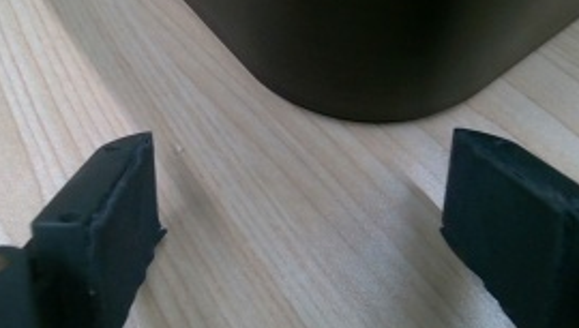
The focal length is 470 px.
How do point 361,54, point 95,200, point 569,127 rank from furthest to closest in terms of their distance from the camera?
1. point 569,127
2. point 361,54
3. point 95,200

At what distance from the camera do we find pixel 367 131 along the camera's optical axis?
0.385 ft

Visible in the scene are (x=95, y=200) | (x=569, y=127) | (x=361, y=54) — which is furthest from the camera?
(x=569, y=127)

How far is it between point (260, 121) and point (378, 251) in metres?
0.042

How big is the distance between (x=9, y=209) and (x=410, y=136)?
0.097m

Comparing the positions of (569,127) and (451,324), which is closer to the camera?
(451,324)

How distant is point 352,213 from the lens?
0.108 m

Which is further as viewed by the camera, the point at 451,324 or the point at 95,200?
the point at 451,324

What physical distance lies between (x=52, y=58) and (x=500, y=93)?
0.398 feet

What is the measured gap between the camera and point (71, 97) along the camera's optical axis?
0.118 m

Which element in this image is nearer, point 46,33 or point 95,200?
point 95,200

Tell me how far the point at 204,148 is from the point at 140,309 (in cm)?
3.9

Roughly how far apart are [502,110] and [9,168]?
0.124 metres

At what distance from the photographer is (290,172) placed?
0.112 metres

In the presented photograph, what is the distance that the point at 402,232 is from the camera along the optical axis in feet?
0.349

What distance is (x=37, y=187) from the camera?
10.7cm

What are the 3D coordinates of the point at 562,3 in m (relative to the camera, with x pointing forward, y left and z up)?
(0.109, -0.063, 0.037)

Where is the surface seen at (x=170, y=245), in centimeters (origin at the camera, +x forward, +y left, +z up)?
(10.2, 2.6, -1.8)

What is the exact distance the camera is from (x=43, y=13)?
0.427ft

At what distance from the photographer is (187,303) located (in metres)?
0.098

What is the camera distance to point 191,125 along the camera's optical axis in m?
0.116

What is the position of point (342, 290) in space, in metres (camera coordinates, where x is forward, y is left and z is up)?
(0.100, -0.011, -0.026)
